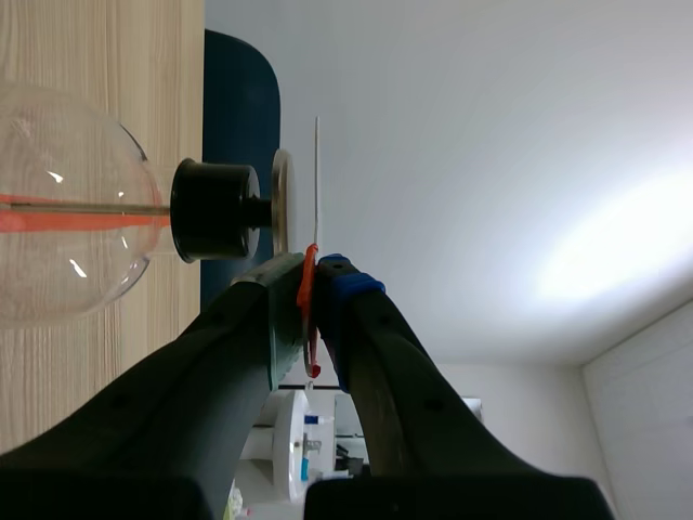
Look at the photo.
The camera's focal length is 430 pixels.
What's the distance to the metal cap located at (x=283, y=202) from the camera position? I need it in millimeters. The camera is 164 mm from the metal cap located at (x=283, y=202).
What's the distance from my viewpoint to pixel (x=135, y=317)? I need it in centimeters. Depth: 38.2 cm.
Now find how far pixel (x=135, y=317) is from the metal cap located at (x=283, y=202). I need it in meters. Estimated: 0.287 m.
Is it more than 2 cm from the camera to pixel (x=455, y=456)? Yes.
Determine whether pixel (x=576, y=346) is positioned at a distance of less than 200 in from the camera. Yes.
